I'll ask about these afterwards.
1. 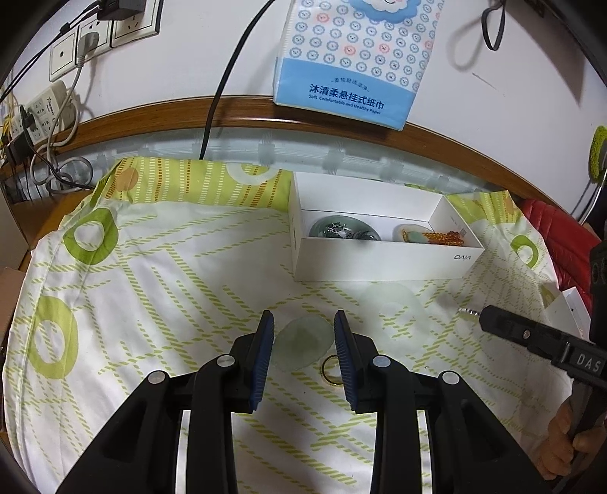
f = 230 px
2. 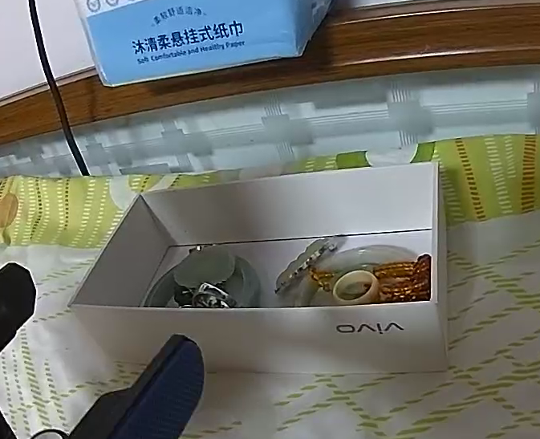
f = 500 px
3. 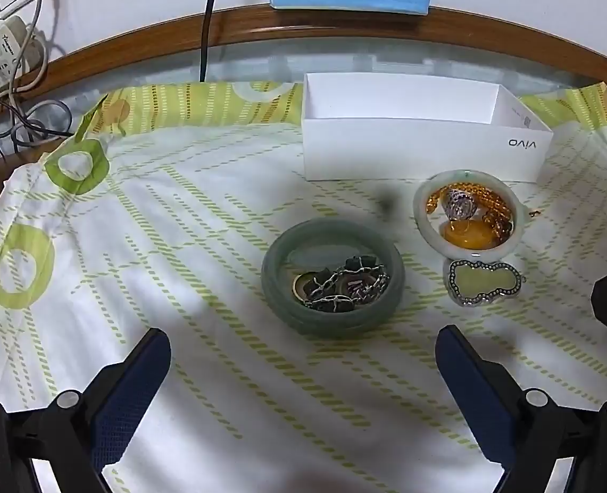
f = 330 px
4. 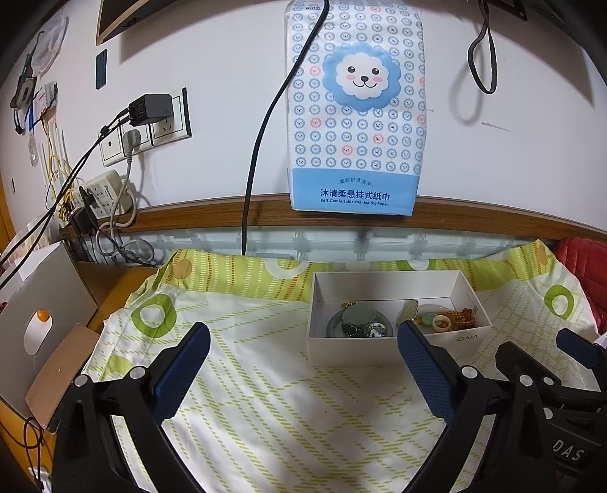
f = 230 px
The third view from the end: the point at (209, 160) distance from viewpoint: 39.2 cm
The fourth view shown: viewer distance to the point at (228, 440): 14.4 cm
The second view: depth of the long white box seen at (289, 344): 20.5 cm
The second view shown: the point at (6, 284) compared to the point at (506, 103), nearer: the point at (6, 284)
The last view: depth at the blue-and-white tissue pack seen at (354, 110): 19.5 cm
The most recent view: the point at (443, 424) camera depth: 13.7 cm
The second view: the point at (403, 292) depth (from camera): 21.2 cm
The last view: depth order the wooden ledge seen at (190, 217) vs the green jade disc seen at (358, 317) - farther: the wooden ledge
